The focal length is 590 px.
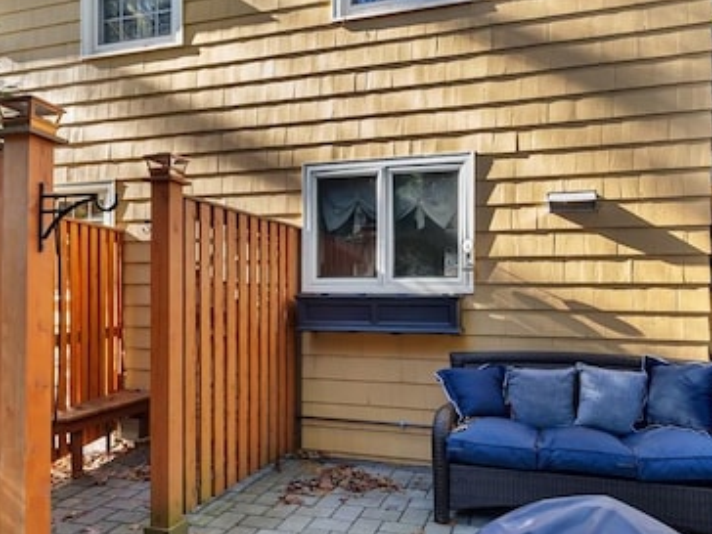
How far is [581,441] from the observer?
130 inches

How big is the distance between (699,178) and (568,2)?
1.56m

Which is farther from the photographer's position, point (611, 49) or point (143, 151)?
point (143, 151)

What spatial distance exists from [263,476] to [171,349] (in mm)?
1626

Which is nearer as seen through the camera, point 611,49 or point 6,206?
point 6,206

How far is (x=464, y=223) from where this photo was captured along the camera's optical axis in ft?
14.7

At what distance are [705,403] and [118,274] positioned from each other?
15.0ft

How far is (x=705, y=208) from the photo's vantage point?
3.98 meters

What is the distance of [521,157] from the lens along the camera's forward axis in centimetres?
440

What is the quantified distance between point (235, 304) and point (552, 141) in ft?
8.34

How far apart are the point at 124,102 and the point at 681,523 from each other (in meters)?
5.41

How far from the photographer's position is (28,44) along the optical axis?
19.5 ft

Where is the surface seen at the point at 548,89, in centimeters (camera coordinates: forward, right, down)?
(437, 140, -128)

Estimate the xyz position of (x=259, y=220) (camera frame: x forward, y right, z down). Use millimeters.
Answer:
(4338, -700, -332)

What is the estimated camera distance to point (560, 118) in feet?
14.2

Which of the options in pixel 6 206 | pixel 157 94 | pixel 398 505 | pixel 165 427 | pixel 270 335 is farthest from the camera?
pixel 157 94

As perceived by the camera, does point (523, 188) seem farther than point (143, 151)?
No

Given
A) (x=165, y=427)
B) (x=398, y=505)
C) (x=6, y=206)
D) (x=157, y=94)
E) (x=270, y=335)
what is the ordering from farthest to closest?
(x=157, y=94) → (x=270, y=335) → (x=398, y=505) → (x=165, y=427) → (x=6, y=206)

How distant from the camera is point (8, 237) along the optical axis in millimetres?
2279

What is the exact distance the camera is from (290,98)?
5.03m

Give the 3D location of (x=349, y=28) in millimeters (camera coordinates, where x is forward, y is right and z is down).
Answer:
(4885, -51, -1906)

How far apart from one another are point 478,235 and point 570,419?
1.50m

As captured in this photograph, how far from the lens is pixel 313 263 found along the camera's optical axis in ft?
16.1
